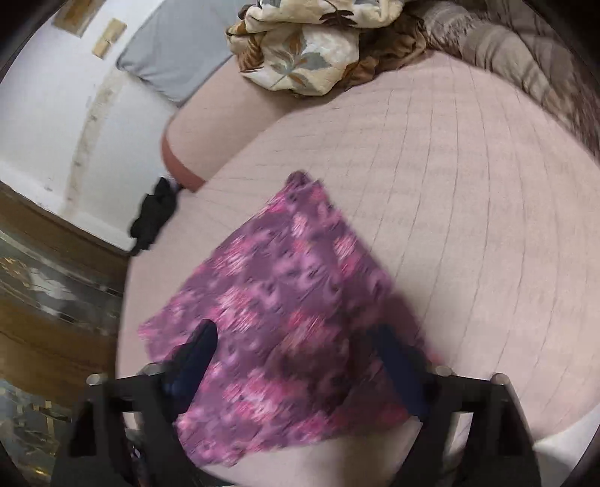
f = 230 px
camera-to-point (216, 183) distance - 604mm
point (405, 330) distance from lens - 175mm
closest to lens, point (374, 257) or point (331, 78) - Point (374, 257)
